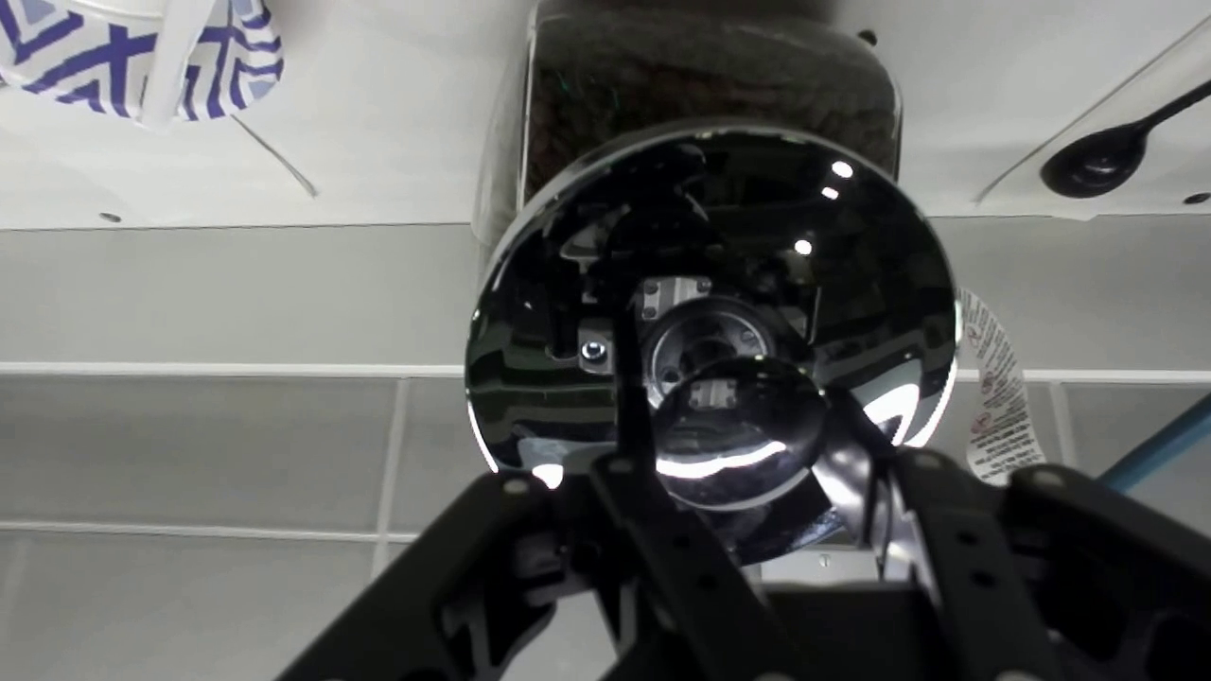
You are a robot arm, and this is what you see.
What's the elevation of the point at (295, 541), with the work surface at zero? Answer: 20.5cm.
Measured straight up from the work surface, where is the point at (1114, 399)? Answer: 11.1cm.
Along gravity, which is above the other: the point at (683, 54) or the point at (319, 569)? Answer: The point at (319, 569).
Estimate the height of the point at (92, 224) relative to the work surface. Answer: 0.0cm.
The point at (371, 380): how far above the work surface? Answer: 10.5cm.
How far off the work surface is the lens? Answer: 23.3cm.
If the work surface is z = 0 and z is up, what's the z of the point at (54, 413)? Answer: 12.9cm.
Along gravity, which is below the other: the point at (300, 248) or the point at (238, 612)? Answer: The point at (300, 248).
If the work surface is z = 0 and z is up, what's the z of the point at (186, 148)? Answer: 0.0cm.
